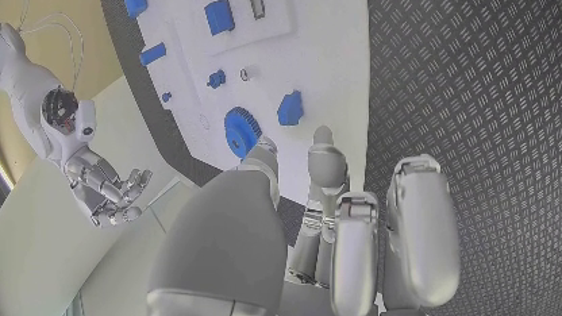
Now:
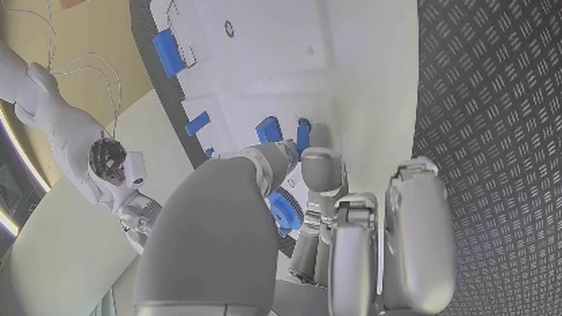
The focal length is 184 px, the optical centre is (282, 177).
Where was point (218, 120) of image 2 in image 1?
[174, 51]
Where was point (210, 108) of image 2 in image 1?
[167, 38]
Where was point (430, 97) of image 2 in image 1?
out of view
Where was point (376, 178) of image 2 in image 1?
[334, 27]
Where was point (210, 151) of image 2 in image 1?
[166, 96]
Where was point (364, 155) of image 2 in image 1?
[317, 2]
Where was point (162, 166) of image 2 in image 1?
[129, 157]
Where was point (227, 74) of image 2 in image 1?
out of view
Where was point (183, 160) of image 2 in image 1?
[150, 150]
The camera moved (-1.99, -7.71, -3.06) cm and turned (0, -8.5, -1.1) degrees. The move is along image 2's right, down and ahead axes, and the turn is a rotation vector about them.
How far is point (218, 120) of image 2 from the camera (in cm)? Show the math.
In image 1: (174, 51)
Lens distortion: too large to triangulate
Depth by eye ≈ 25.2 cm
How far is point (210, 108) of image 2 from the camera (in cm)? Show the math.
In image 1: (167, 38)
Lens distortion: too large to triangulate
Depth by eye ≈ 24.7 cm
